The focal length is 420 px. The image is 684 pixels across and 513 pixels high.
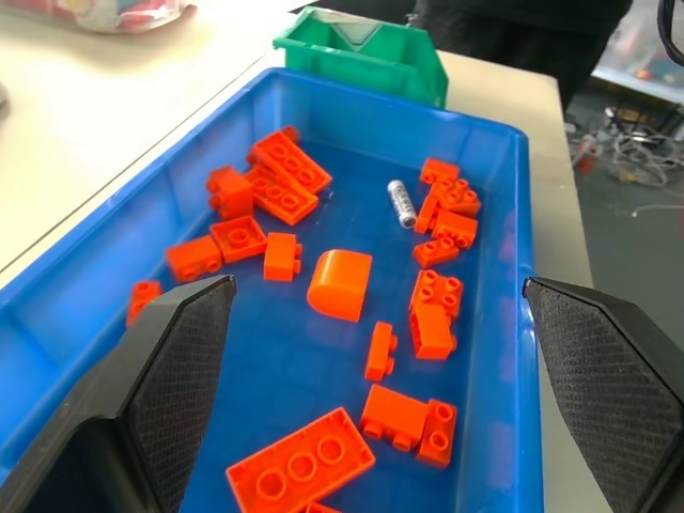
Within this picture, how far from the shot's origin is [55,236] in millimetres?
265

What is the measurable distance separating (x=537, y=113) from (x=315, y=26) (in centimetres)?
29.7

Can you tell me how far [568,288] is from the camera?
0.09 metres

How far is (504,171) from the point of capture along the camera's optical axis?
0.32 metres

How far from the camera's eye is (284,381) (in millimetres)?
219

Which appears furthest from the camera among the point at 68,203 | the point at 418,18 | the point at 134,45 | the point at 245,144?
the point at 418,18

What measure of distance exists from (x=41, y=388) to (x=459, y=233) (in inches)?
10.19

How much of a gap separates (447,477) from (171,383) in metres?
0.17

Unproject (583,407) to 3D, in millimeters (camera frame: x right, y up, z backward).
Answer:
(45, -28, -77)

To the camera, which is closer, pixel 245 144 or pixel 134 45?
pixel 245 144

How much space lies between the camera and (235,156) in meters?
0.32

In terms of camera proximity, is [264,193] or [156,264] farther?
[264,193]

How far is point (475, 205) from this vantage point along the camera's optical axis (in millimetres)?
315

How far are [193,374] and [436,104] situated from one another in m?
0.37

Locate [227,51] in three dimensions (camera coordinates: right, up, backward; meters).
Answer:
(-0.140, 0.257, -0.516)

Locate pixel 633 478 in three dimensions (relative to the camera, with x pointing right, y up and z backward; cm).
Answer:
(4.5, -3.4, -6.4)

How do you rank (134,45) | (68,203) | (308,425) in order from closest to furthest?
(308,425)
(68,203)
(134,45)

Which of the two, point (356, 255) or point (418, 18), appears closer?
point (356, 255)

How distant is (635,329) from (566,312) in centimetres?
1.6

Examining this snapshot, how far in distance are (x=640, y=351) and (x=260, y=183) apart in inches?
10.92

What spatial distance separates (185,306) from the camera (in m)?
0.08

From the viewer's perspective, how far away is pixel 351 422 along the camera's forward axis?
192 mm

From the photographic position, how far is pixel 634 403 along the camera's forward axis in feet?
0.21
